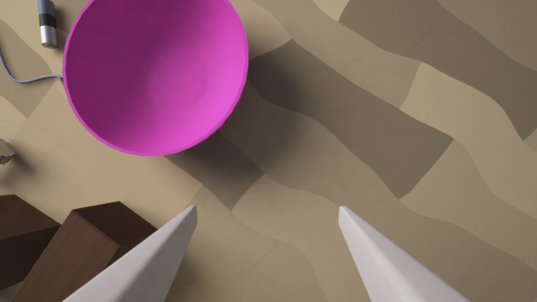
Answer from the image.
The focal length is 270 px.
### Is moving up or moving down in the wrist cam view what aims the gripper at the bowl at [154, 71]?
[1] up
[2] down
1

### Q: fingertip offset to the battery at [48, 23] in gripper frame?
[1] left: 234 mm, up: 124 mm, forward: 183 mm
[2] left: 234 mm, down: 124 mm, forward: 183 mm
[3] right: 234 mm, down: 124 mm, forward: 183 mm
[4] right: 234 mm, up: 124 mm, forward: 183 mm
1

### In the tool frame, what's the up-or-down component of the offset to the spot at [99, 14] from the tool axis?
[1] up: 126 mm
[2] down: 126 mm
1

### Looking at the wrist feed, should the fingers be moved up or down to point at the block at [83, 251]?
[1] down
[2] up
1

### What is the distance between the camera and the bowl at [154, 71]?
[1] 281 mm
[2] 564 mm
1

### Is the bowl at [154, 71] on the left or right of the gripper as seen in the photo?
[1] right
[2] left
2

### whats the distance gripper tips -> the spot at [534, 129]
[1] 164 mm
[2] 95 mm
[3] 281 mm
3

